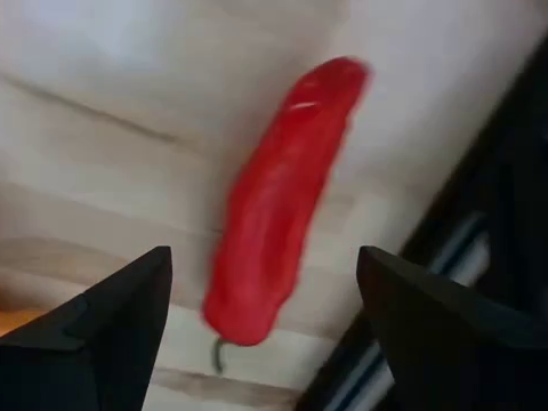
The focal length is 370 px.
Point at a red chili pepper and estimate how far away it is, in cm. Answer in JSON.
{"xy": [282, 206], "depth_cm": 14.0}
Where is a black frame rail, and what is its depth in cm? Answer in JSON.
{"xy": [515, 228], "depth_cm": 14.3}
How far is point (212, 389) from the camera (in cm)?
22.7
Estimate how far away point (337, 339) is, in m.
0.217
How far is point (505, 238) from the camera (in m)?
0.145
